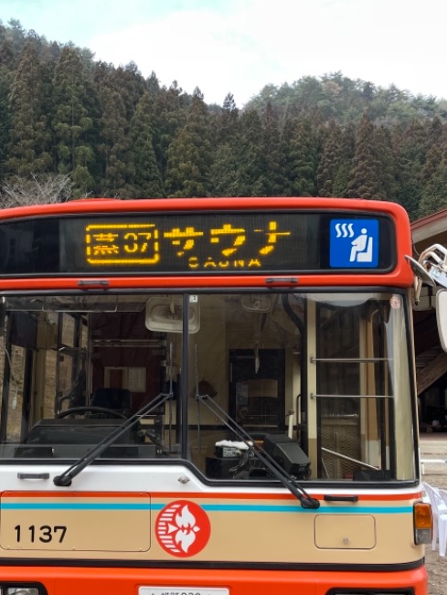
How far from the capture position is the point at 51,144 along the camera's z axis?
48.0 metres

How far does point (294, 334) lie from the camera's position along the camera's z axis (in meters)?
3.69

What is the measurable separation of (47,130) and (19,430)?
46.6 metres

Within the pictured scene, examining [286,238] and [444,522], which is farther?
[444,522]

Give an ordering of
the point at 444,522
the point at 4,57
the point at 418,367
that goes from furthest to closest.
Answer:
1. the point at 4,57
2. the point at 418,367
3. the point at 444,522

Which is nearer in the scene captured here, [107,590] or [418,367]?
[107,590]

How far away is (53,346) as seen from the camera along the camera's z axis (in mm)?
3791

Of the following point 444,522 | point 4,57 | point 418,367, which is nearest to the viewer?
point 444,522

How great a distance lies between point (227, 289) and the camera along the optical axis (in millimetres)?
3686

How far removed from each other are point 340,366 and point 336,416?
23 cm

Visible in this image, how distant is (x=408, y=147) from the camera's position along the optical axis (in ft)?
203

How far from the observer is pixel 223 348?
3.62 m

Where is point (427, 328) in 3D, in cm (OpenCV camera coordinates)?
(737, 115, 2799)

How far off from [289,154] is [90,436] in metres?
52.9

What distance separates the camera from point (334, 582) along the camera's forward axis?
335cm

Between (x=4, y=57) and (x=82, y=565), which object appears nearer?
(x=82, y=565)

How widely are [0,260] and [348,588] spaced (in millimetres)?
2292

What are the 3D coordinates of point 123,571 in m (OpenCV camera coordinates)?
(-0.46, 1.26, 3.41)

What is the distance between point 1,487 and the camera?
3.48 metres

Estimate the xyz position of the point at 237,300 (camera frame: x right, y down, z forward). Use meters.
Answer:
(0.07, 0.02, 3.70)

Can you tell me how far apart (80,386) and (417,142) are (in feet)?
206

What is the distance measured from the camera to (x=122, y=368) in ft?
12.0

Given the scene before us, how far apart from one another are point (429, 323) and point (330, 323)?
24599mm
